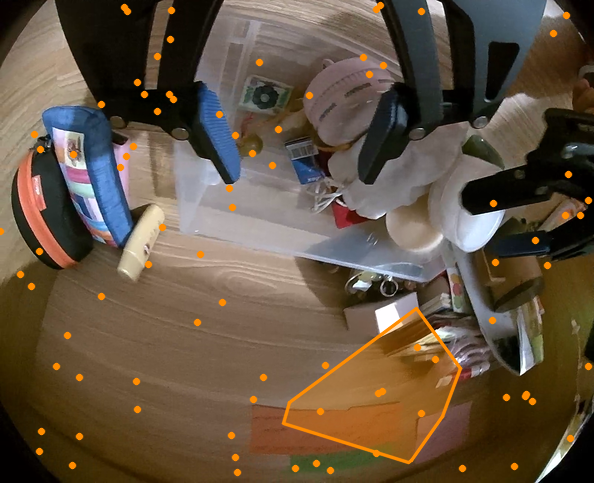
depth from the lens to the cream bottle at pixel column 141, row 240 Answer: 223 mm
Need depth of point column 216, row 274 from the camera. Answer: 283 mm
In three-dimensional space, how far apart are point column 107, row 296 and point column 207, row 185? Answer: 204 mm
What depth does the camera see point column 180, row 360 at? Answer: 207 mm
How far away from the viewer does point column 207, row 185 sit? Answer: 199 mm
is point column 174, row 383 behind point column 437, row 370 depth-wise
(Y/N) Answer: N
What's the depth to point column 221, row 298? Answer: 267 mm
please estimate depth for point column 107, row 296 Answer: 210 mm
